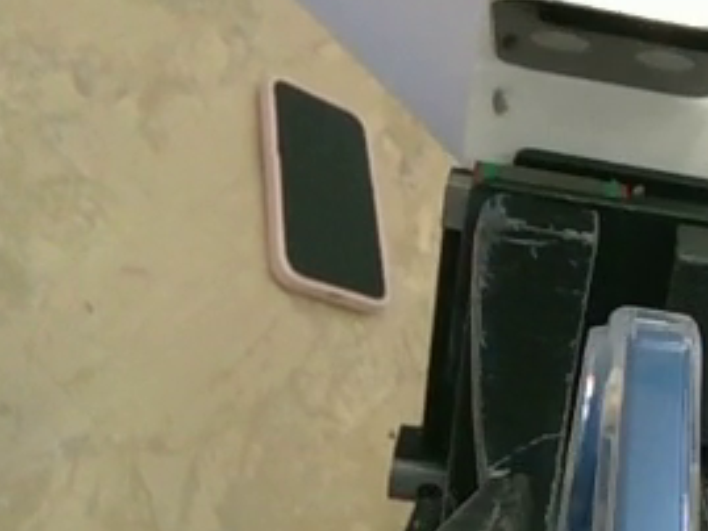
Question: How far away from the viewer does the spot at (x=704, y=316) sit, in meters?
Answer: 0.20 m

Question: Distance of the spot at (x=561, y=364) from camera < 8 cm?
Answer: no

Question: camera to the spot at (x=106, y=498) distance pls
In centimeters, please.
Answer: 52 cm

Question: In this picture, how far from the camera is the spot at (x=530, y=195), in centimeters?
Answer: 21 cm

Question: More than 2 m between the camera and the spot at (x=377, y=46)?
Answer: no

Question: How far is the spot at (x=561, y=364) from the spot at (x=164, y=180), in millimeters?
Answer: 465 mm

